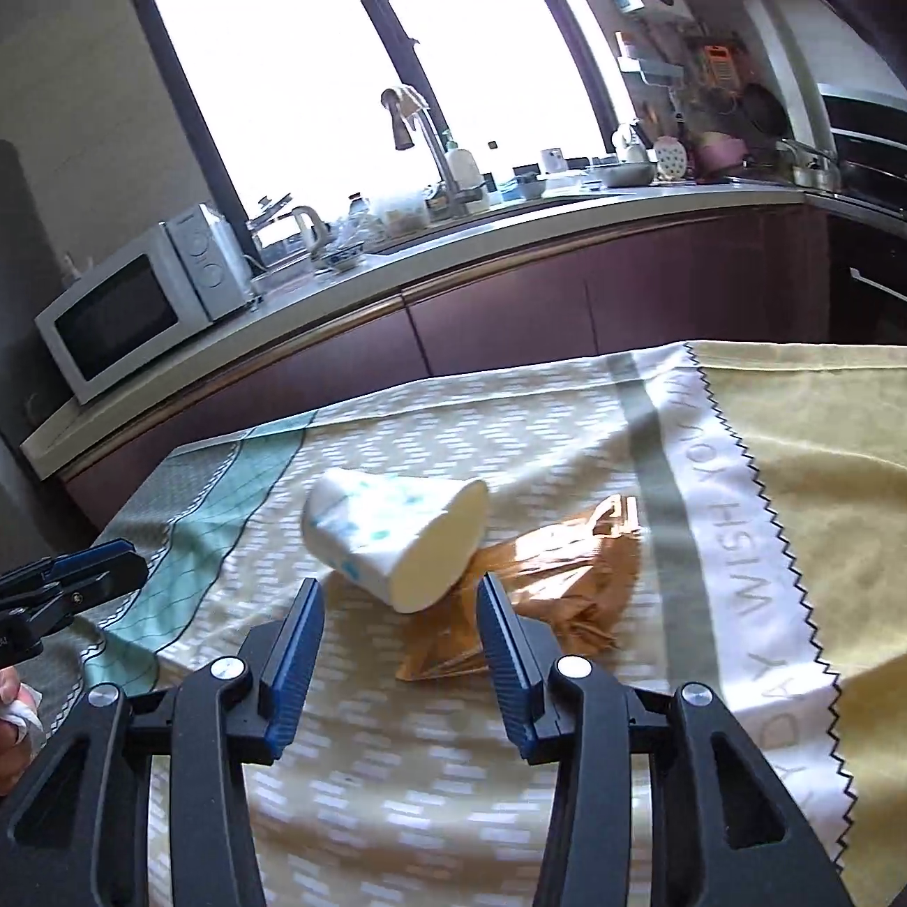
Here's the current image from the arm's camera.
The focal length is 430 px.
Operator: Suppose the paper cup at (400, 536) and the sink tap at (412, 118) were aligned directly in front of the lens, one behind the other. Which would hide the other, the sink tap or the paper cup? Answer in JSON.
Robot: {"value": "the paper cup"}
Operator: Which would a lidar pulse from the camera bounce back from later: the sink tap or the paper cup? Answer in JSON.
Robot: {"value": "the sink tap"}
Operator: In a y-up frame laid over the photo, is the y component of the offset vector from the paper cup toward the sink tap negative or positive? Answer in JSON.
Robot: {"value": "positive"}
